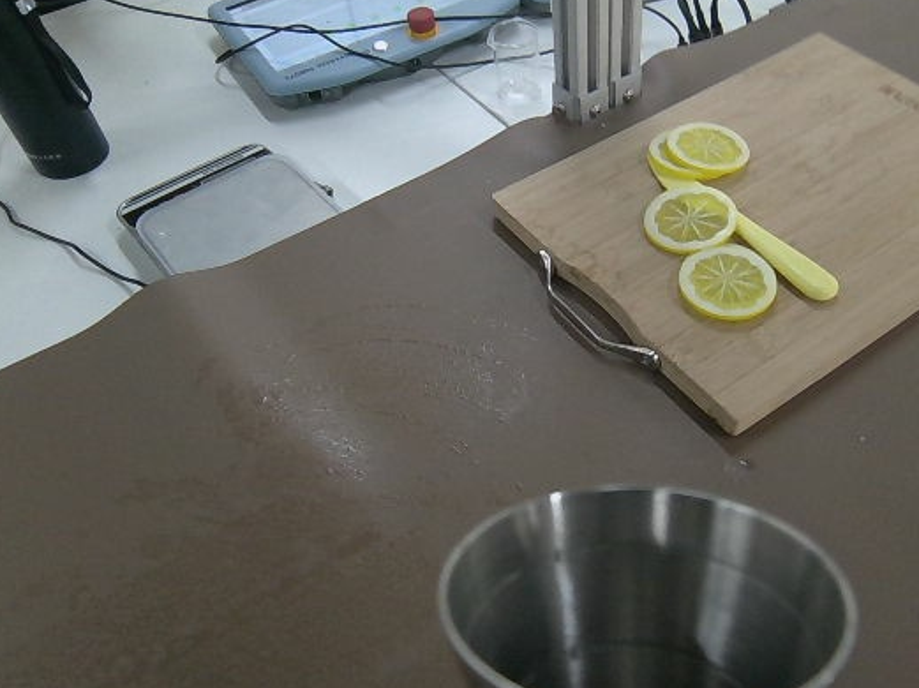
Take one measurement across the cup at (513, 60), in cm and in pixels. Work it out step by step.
Real size: about 4.5 cm
Edges: (494, 62), (536, 59)
Size in the image = sqrt((536 - 494)^2 + (62 - 59)^2) = 42 px
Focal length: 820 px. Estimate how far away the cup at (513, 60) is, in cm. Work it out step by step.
Depth = focal length * real size / size in the image = 820 * 4.5 / 42 = 87.9 cm
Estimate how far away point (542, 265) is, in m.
0.528
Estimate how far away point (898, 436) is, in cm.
44.7
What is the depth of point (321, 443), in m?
0.457
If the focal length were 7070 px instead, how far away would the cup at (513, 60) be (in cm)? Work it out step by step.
Depth = focal length * real size / size in the image = 7070 * 4.5 / 42 = 757.5 cm
